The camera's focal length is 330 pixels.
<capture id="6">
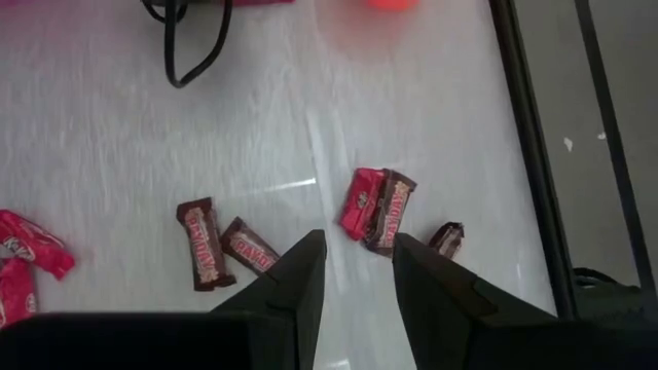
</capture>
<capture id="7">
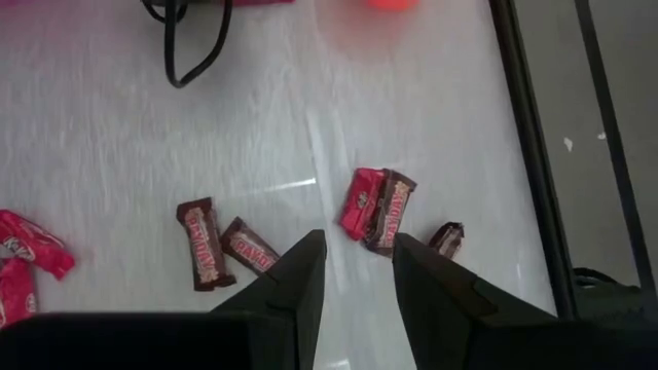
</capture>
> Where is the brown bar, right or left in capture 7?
left
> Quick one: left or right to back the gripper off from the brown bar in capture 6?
right
